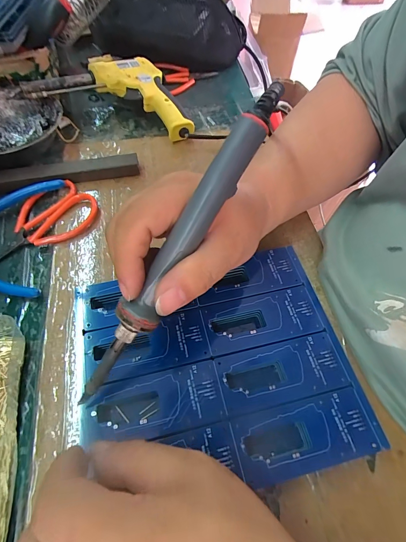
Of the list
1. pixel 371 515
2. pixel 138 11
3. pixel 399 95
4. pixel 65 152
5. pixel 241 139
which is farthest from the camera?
pixel 138 11

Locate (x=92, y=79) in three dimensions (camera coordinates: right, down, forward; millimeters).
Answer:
(-141, -245, 377)

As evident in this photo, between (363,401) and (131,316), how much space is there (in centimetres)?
16.9

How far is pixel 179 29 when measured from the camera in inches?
16.52

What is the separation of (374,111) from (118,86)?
0.30 meters

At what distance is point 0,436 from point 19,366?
46mm

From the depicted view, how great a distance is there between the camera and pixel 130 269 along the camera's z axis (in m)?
0.17

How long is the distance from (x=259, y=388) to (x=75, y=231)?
0.22 metres

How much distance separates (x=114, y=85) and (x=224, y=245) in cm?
32.3

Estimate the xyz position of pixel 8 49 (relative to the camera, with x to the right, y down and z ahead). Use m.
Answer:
(-0.231, -0.263, 0.348)

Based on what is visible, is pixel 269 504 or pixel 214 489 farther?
pixel 269 504

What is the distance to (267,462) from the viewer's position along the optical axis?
19.0cm

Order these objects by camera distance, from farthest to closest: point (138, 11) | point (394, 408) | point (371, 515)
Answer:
1. point (138, 11)
2. point (394, 408)
3. point (371, 515)

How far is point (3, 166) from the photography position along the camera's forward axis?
33.1 centimetres

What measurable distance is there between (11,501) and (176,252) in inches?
7.40

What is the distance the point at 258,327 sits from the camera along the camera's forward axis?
23.6 centimetres

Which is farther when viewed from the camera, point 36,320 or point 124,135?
point 124,135

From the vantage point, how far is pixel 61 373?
232 mm

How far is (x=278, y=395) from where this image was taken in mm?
211

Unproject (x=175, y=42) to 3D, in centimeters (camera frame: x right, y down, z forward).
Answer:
(-3.9, -32.2, 41.7)

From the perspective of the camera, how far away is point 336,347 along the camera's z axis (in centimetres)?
22.9

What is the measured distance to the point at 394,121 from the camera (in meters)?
0.27

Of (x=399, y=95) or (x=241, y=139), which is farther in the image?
(x=399, y=95)
